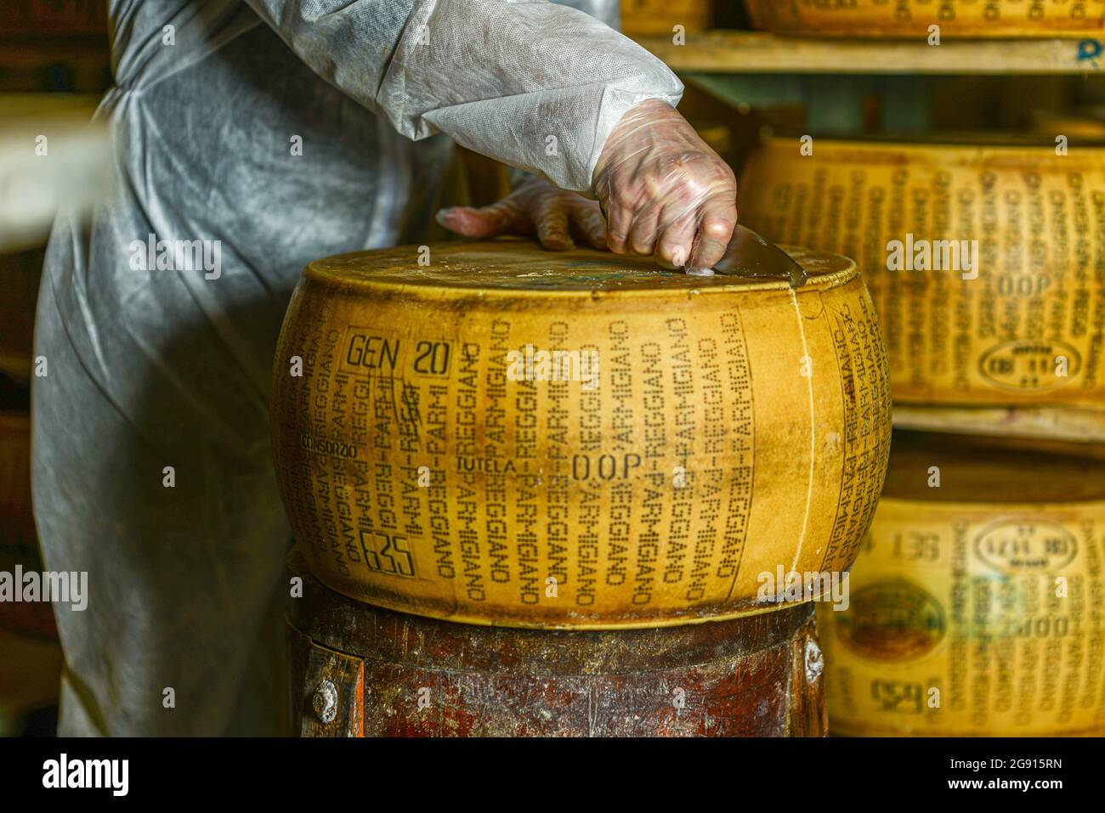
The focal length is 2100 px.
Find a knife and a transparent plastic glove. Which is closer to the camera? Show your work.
Knife: at (755, 260), depth ≈ 136.6 cm
Transparent plastic glove: at (533, 217), depth ≈ 162.5 cm
Compare the depths: 136.6 < 162.5
Answer: knife
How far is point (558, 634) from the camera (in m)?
1.33
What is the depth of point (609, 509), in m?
1.28
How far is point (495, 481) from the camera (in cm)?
128.2
